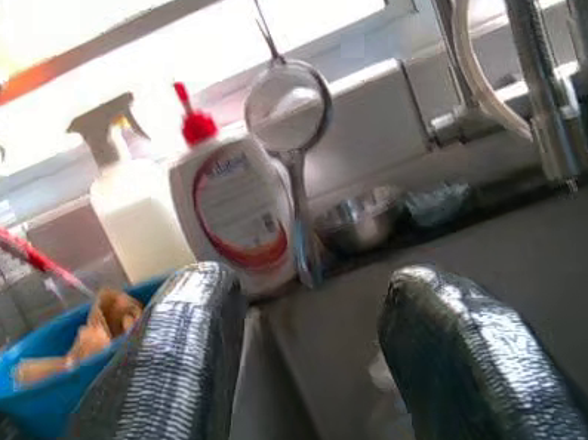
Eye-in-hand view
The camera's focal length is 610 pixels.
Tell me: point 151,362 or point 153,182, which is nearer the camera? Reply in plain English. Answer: Between point 151,362 and point 153,182, the one more in the foreground is point 151,362.
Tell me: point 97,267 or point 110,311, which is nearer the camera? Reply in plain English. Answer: Between point 97,267 and point 110,311, the one more in the foreground is point 110,311.
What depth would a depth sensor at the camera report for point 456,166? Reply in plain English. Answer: From the lens, point 456,166 is about 0.510 m away.
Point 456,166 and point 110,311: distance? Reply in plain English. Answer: The direct distance between point 456,166 and point 110,311 works out to 0.305 m.
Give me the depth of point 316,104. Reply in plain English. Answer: The camera sees point 316,104 at a depth of 0.510 m.
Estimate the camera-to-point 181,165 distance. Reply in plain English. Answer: The depth of point 181,165 is 0.484 m.
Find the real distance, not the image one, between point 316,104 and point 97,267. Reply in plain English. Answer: Point 97,267 lies at a distance from point 316,104 of about 0.239 m.
